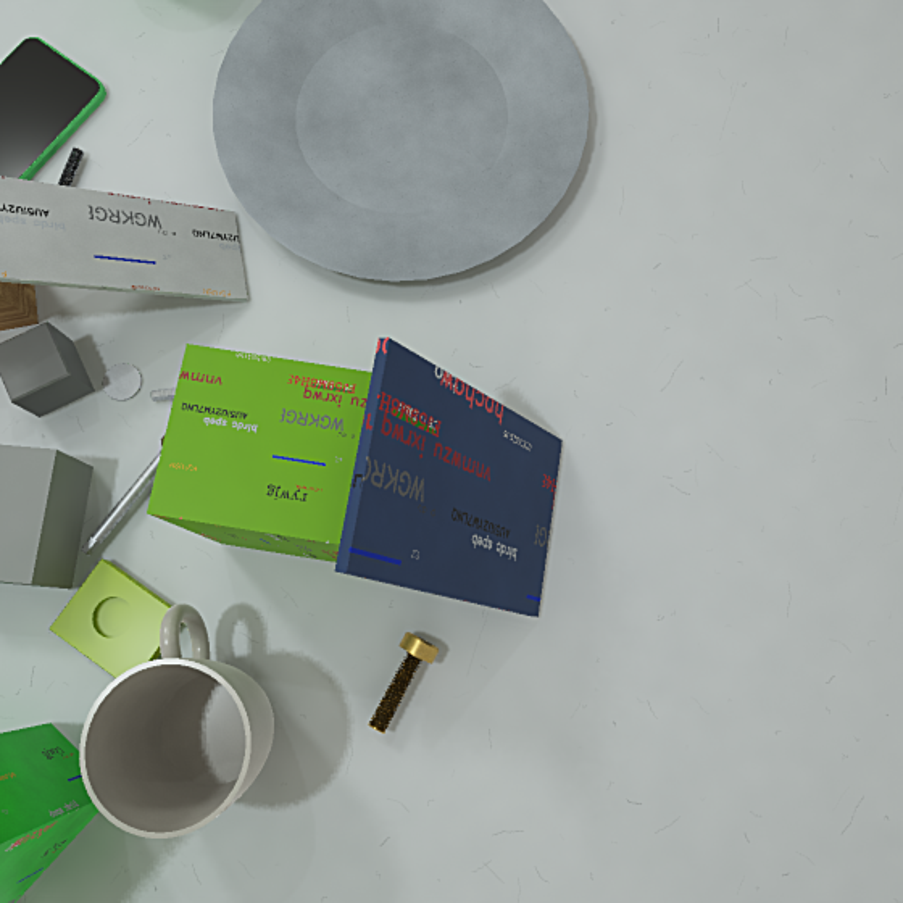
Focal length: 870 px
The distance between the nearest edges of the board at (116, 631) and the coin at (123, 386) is 10 cm.
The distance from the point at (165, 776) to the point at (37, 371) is 25 cm.
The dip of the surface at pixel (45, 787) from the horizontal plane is 90 deg.
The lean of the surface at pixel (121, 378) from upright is 90 deg.
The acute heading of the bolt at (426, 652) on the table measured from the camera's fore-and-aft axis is 29 deg.
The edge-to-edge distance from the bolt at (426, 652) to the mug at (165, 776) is 5 cm.
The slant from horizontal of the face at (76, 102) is 1 deg.
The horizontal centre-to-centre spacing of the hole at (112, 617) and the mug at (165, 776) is 9 cm.
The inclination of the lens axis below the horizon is 78 deg.
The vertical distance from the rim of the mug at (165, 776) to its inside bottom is 9 cm.
